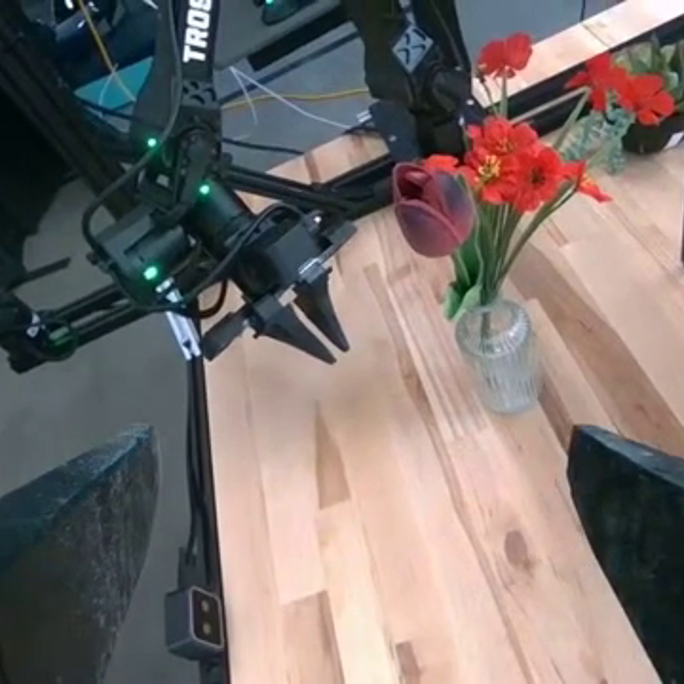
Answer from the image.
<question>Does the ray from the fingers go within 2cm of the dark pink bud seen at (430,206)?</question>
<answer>No</answer>
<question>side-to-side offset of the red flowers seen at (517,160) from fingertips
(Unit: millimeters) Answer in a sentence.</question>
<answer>The side-to-side move that centers the gripper on the red flowers seen at (517,160) is 105mm right.</answer>
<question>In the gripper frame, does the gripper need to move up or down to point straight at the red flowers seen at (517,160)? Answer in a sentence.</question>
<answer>For pointing at the red flowers seen at (517,160), the required vertical shift in the end effector's frame is up.</answer>
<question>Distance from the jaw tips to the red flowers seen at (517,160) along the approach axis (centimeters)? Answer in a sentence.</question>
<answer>The forward distance from the fingertips along the gripper's axis to the red flowers seen at (517,160) is 27.2cm.</answer>
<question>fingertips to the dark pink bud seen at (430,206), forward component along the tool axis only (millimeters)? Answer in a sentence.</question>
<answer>Counting only the direction the gripper points, the dark pink bud seen at (430,206) is ahead of the jaw tips by 189mm.</answer>
